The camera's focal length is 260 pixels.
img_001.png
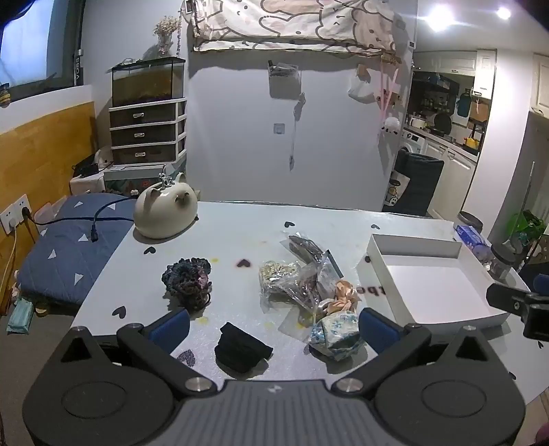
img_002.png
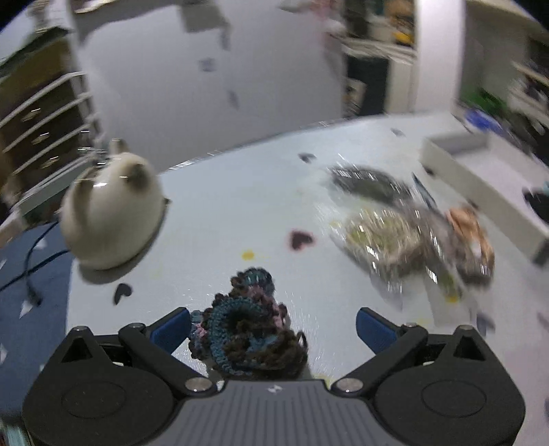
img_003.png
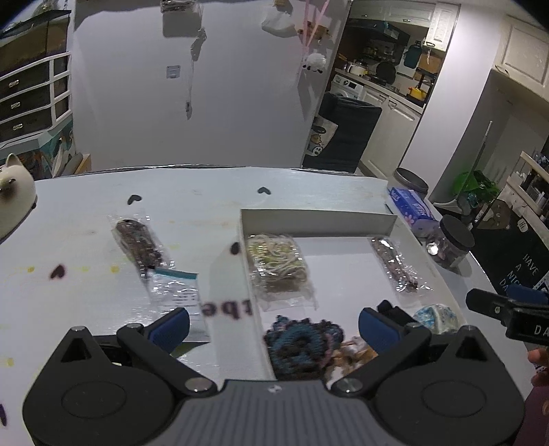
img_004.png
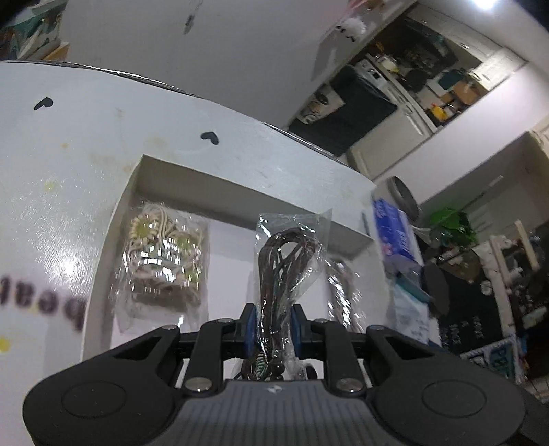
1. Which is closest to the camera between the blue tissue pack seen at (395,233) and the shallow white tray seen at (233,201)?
shallow white tray
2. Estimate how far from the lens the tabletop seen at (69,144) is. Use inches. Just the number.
8.0
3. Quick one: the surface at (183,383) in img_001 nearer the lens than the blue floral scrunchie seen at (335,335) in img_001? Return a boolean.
True
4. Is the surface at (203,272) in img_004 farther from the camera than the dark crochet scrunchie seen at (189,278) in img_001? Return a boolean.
False
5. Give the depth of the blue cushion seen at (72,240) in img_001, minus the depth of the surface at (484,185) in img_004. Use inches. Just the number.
-23.7
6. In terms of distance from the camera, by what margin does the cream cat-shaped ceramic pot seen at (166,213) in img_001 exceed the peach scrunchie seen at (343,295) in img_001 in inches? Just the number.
4.1
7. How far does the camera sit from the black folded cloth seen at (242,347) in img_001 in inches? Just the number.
13.3
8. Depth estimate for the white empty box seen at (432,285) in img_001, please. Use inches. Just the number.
20.3
